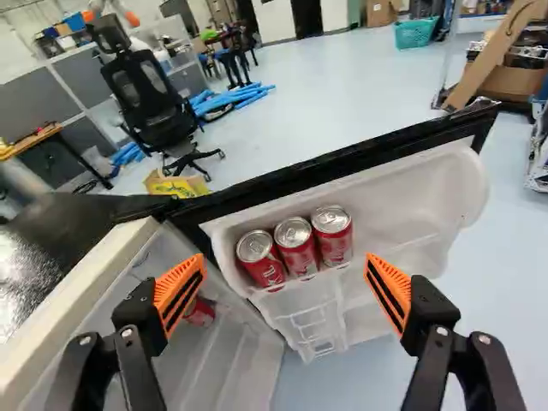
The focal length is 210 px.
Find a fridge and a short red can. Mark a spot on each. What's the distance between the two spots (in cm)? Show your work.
Fridge: pixel (412, 186), depth: about 30.4 cm
Short red can: pixel (258, 254), depth: about 27.9 cm
Offset across the image: about 24.7 cm
Depth offset = 30.4 - 27.9 = 2.5 cm
Distance = sqrt(offset across the image^2 + depth offset^2) = sqrt(24.7^2 + 2.5^2) = 24.8 cm
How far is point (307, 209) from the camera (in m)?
0.303
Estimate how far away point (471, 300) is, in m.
0.793
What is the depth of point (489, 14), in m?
2.622
